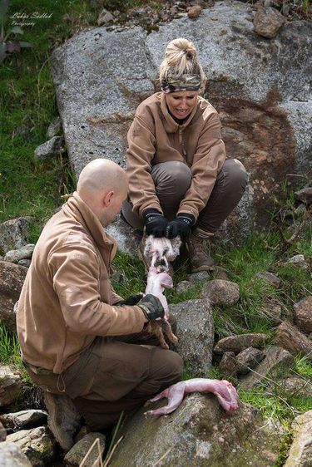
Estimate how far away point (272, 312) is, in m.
5.23
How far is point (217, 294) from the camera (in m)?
5.16
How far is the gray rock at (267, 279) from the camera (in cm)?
543.8
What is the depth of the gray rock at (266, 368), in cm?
459.0
